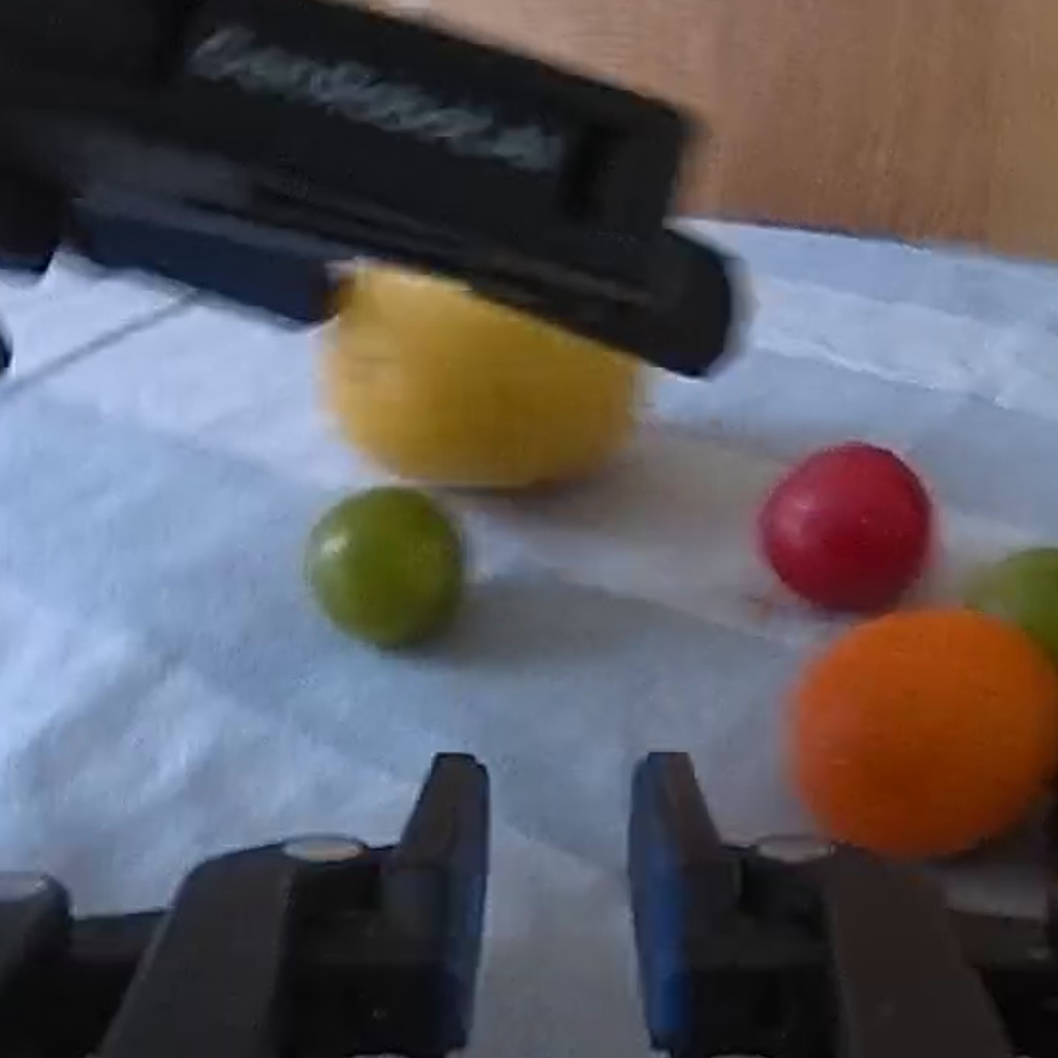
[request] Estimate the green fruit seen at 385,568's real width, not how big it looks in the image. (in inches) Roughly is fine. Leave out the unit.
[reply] 1
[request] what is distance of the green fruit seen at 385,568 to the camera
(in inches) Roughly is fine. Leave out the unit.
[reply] 9
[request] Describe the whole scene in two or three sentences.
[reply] Several round, fruit-like objects in yellow, green, red and orange sit on a creased, pale cloth-like sheet, with a wooden surface behind it. A black mechanical arm with light lettering reaches in from the upper left, partly covering the yellow object. Two dark gripper fingers with blue inner sides extend from the bottom edge.
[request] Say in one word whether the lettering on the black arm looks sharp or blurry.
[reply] Blurry
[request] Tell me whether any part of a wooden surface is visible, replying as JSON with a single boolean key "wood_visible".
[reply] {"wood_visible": true}
